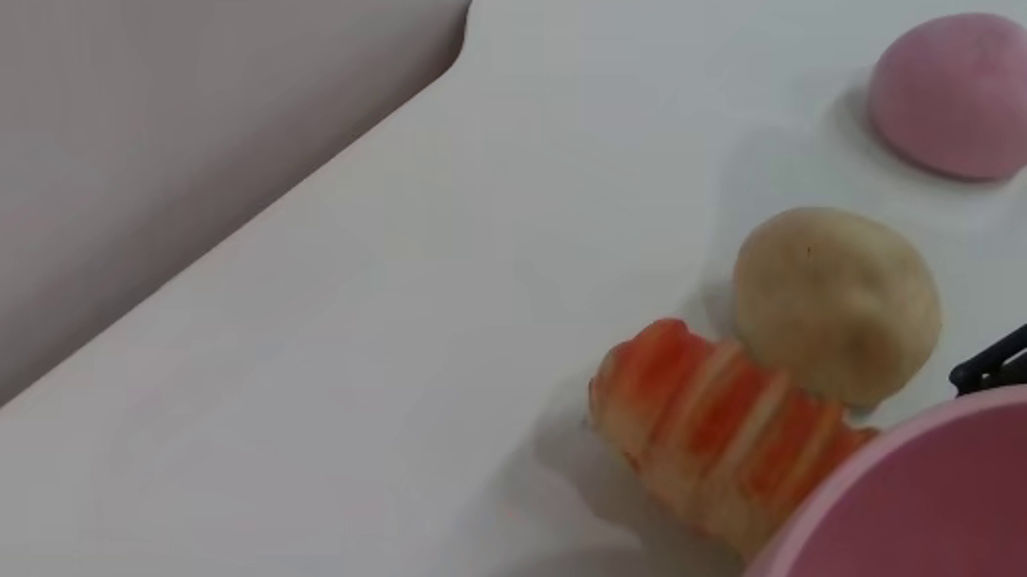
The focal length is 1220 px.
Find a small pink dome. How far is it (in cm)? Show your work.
Position in the image: (951, 91)
Endpoints: (937, 19), (937, 175)
Apparent span = 175 - 19 = 156 px
True span: about 5.9 cm
Depth = focal length * true span / apparent span = 1220 * 5.9 / 156 = 46.1 cm
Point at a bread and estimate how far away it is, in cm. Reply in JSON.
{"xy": [724, 419], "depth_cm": 32.5}
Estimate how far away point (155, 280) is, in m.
0.454
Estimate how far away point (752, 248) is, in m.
0.397
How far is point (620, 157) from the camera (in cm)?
47.0
